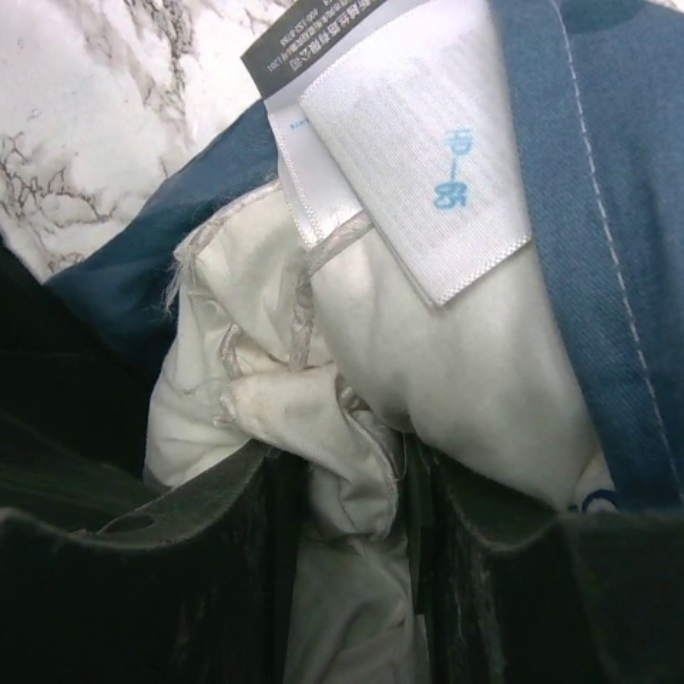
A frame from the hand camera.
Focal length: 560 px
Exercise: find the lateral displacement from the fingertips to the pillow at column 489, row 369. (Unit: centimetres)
2.4 centimetres to the right, approximately.
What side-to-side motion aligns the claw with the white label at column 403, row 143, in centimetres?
For the white label at column 403, row 143: 1.1 centimetres to the right.
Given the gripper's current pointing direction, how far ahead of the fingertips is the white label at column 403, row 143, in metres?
Approx. 0.007 metres.
